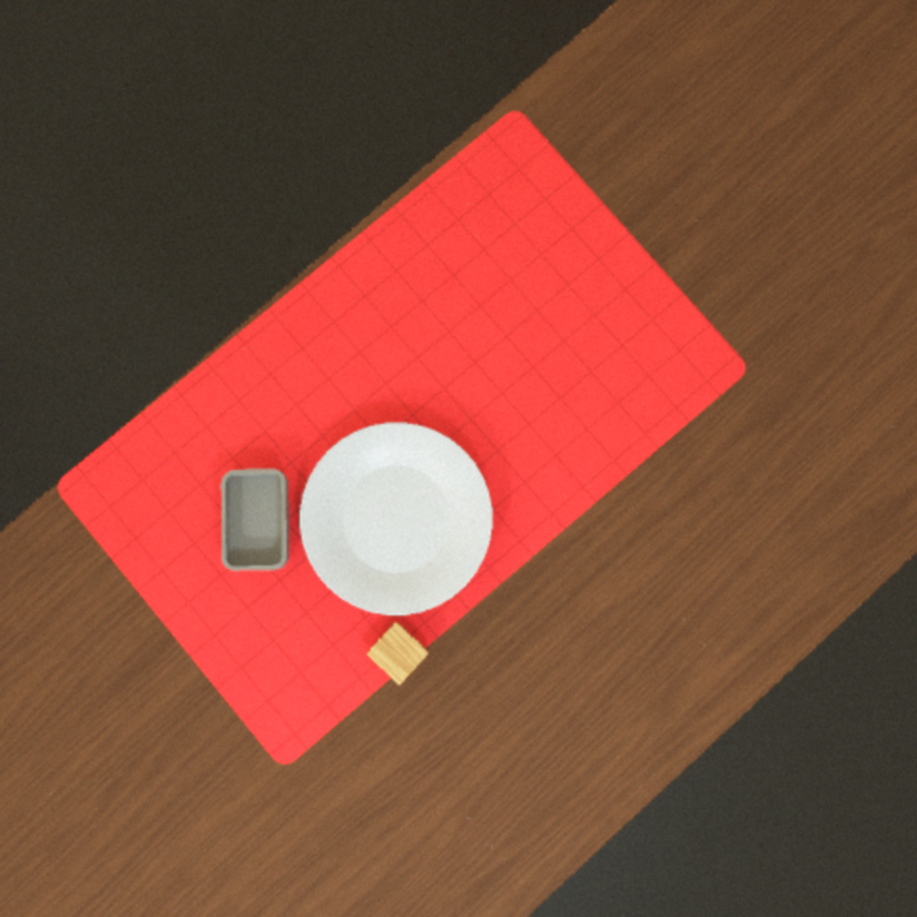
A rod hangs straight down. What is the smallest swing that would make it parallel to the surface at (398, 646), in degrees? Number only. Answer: 90
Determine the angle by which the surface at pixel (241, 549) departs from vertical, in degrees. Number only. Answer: 90
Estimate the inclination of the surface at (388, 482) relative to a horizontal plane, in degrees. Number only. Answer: 0
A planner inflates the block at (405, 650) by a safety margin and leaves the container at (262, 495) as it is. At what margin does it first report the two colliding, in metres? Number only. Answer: 0.127
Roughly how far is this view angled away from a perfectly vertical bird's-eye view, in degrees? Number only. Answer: 6
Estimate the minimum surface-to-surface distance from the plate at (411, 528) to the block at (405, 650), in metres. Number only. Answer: 0.008
